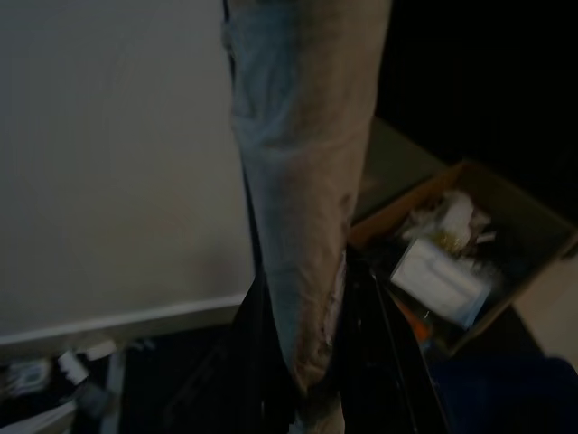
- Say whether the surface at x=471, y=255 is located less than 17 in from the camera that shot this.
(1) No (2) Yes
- 1
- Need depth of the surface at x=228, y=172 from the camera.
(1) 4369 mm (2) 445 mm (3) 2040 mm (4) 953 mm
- 2
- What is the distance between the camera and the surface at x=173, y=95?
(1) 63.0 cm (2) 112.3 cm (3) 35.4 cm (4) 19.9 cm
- 3
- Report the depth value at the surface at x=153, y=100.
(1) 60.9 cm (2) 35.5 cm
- 2
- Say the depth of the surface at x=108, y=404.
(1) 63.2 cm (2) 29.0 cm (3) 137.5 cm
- 1
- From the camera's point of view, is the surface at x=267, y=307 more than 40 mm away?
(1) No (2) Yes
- 2
